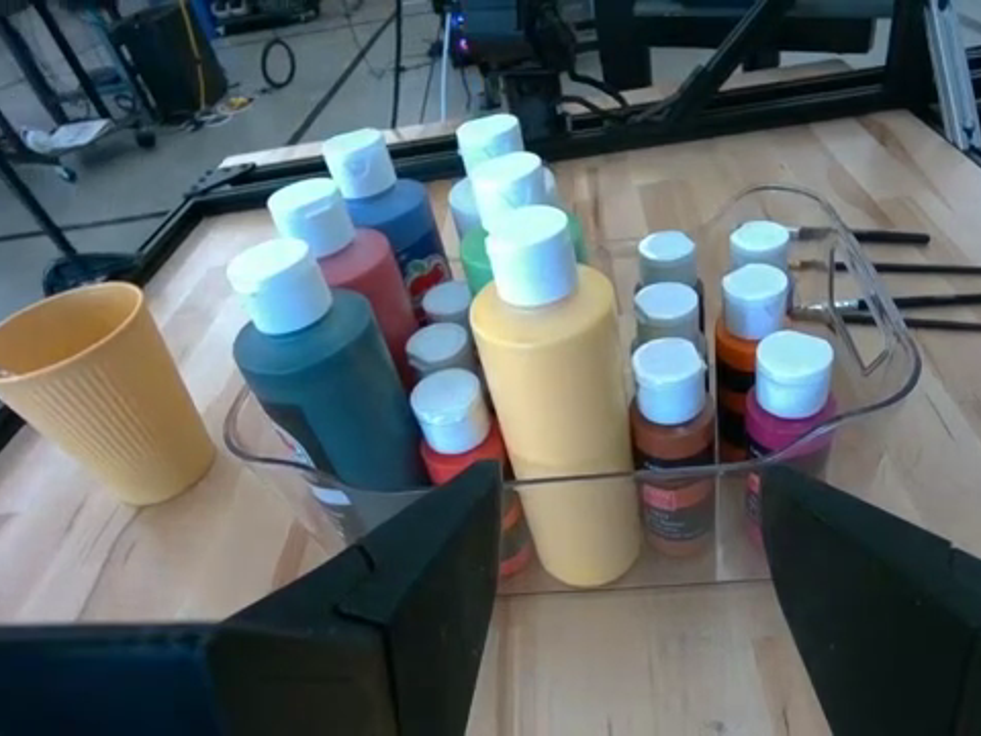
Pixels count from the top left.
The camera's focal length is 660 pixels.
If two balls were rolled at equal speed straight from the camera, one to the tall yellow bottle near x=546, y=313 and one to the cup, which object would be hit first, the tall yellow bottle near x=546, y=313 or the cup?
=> the tall yellow bottle
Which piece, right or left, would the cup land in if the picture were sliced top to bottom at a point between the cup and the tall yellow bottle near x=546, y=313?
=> left
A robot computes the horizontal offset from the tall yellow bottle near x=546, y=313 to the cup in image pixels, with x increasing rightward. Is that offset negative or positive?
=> negative
